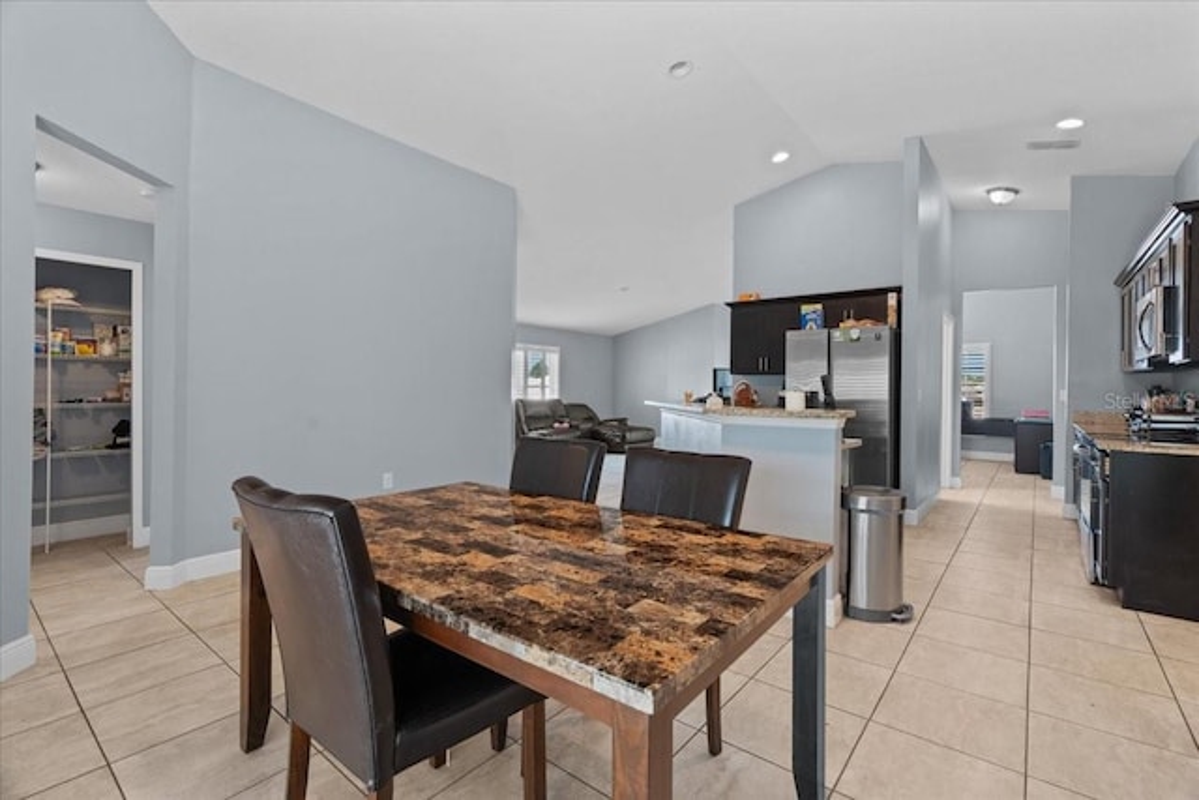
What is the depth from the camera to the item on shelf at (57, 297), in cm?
380.8
